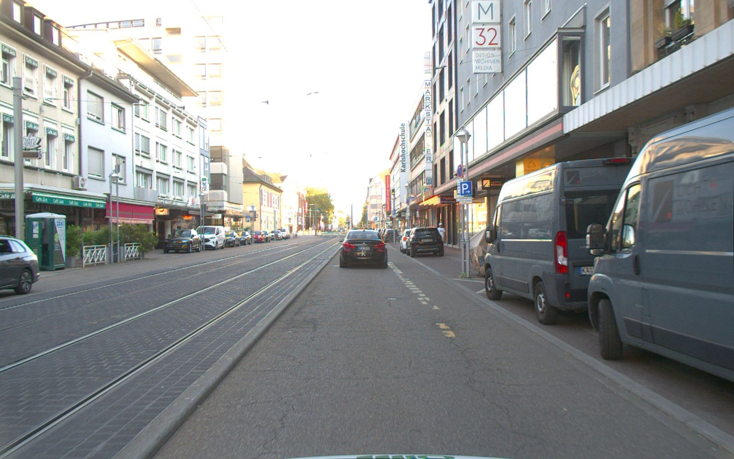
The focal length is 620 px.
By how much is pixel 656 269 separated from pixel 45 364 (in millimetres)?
6519

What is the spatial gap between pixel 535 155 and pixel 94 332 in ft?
47.8

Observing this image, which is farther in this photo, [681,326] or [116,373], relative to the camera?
[116,373]

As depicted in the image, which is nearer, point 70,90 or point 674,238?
point 674,238

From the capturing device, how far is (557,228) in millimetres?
9153

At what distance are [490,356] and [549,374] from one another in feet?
3.22

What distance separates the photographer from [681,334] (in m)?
5.57

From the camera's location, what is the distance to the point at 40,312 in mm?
11438

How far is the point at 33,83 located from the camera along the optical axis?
31115mm

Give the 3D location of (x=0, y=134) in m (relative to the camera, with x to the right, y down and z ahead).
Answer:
(-16.89, -3.96, 28.00)

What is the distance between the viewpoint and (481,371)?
6.71 m

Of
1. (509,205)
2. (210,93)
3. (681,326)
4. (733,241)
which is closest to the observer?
(733,241)

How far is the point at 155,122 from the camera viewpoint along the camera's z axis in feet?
162

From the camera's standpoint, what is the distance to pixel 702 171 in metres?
5.31

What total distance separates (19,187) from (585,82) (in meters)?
24.0

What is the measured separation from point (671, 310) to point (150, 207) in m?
42.6

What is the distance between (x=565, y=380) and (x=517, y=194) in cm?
543

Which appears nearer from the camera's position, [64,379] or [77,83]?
[64,379]

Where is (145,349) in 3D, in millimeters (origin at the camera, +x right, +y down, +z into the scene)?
(-2772, 1436, 7529)

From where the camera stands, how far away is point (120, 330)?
9097 mm

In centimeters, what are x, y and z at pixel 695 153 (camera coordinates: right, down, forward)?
(284, -60, 544)

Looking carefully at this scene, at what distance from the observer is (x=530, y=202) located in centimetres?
1050

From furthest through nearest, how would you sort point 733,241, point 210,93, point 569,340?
point 210,93 → point 569,340 → point 733,241
